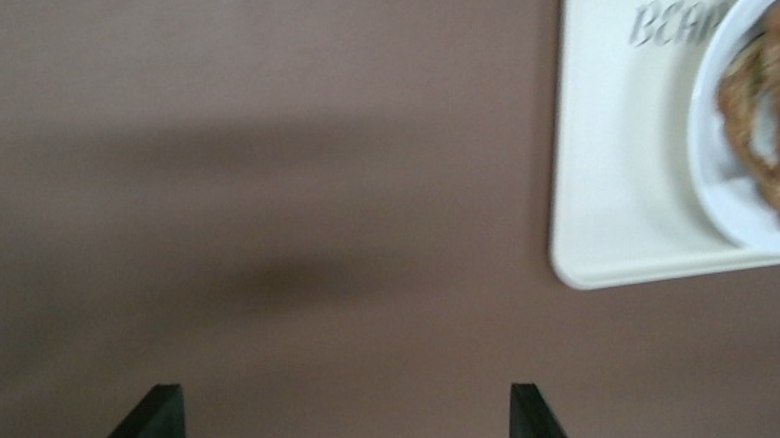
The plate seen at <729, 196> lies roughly 40.7 cm from the fingertips.
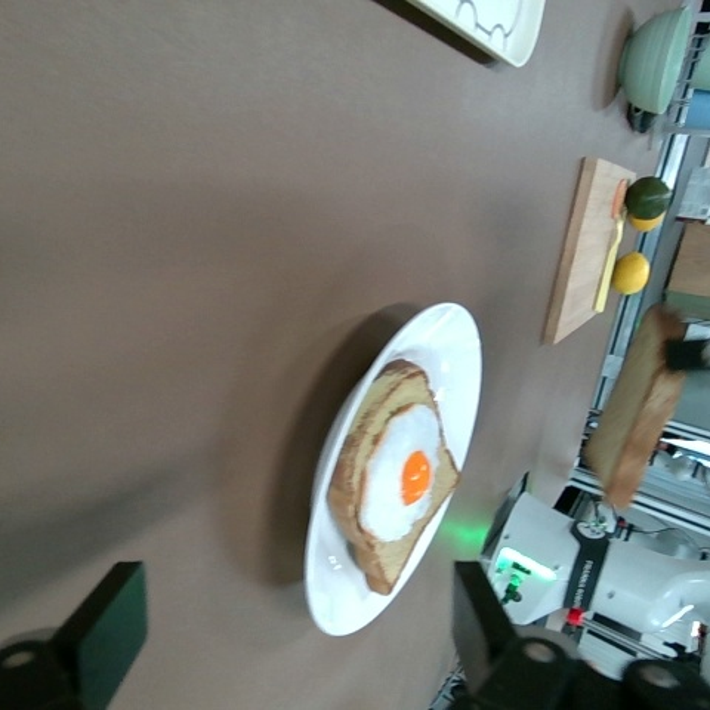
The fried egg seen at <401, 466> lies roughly 19.9 cm from the fingertips.
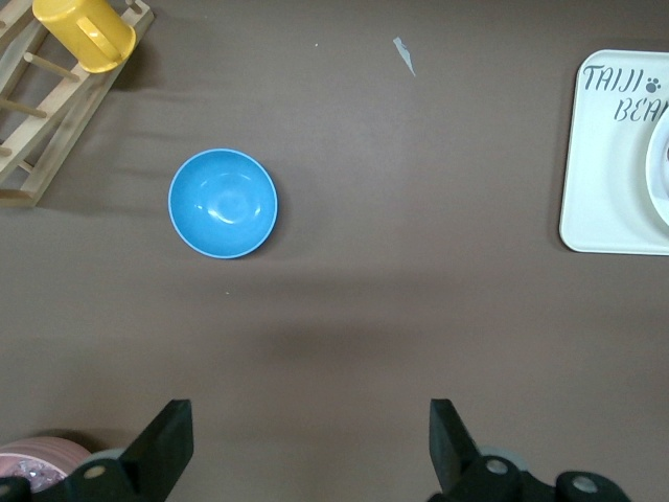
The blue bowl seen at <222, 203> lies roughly 41.6 cm from the fingertips.
